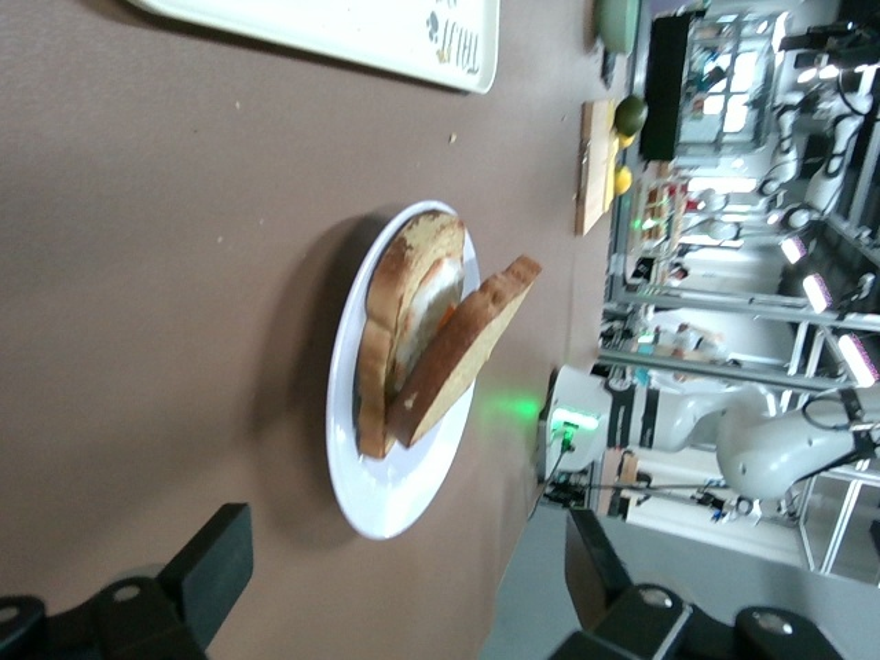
The distance from the camera to the plate at <382, 495> is 13.7 in.
Straight-line range from the fingertips to the toast slice at <454, 358>: 4.9 in.
Laterally, the plate at <382, 495> lies away from the gripper tips by 1.2 in left.
